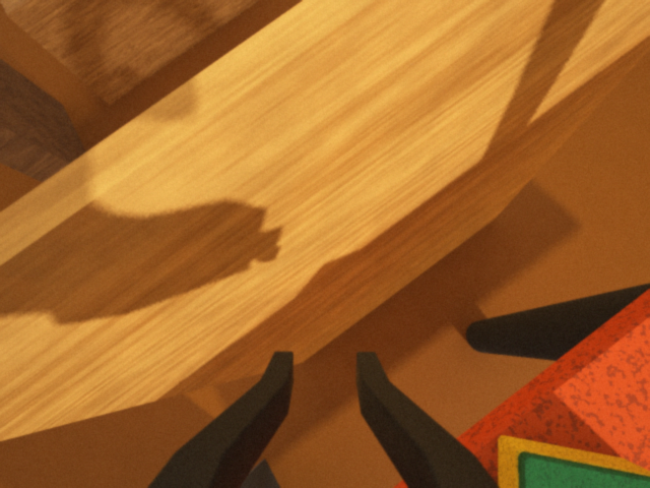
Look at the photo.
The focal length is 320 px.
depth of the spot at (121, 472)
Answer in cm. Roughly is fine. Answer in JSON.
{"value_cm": 100}
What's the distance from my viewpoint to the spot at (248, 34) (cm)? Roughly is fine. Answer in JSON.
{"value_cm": 144}
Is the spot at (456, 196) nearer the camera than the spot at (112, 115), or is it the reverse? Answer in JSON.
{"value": "spot at (456, 196)"}
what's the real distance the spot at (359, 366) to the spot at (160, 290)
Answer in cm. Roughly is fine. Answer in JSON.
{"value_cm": 12}
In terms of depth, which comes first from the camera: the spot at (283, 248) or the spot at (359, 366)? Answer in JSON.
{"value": "spot at (359, 366)"}
